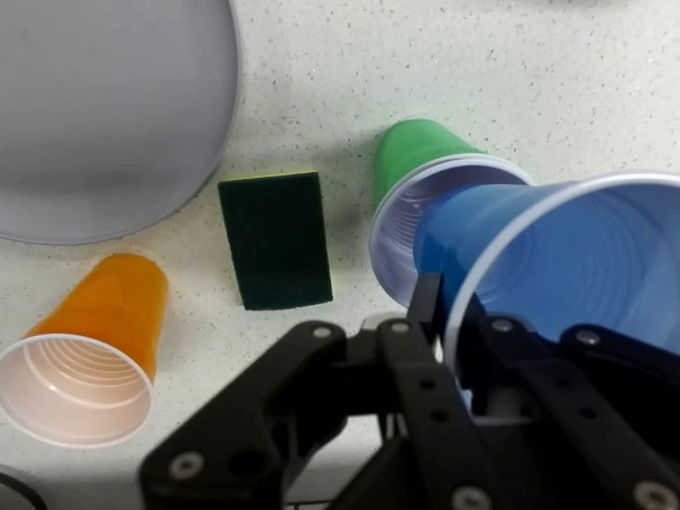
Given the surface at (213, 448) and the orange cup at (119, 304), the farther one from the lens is the orange cup at (119, 304).
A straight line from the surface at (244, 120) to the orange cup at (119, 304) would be 14.8 cm long.
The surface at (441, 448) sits 8.0 cm from the camera.
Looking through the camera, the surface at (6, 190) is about 36.4 cm away.
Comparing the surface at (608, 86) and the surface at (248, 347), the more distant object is the surface at (248, 347).
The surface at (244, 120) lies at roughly 35.2 cm from the camera.
